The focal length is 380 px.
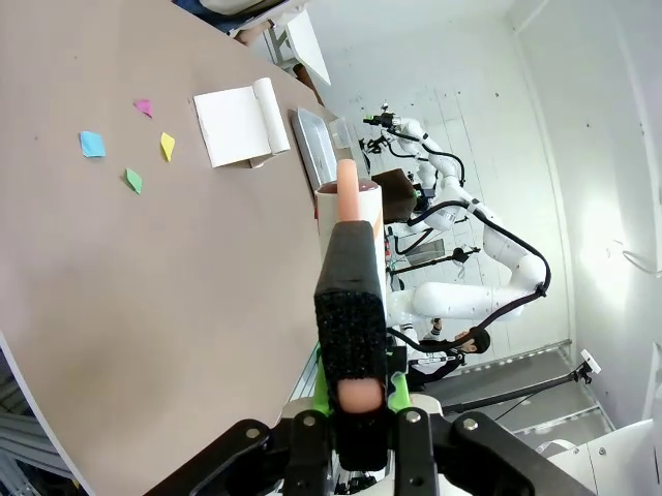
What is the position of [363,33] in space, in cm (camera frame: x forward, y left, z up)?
(351.8, -34.9, 233.8)

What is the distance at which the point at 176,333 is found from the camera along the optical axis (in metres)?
0.328

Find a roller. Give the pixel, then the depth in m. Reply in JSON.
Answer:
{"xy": [352, 300], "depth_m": 0.097}

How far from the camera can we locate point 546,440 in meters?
2.738

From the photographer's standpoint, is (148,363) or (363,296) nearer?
(363,296)

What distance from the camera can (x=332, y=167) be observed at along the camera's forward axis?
1151mm

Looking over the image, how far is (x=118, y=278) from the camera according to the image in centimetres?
27.3

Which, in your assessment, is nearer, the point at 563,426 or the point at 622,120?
the point at 622,120

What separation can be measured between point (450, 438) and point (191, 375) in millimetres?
297

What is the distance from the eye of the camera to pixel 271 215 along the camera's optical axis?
0.623 m

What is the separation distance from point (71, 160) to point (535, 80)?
4.241 meters

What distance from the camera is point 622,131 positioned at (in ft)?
6.550

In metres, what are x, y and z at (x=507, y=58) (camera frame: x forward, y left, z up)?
(3.459, -1.956, 2.164)

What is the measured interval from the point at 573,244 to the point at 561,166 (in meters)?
0.843

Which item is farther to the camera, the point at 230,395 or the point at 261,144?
the point at 261,144

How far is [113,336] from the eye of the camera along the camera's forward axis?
0.252 meters

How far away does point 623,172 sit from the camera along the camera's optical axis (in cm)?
213.7

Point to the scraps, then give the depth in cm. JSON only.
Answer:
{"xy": [133, 180], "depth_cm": 31.3}

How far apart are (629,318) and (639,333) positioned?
0.193m
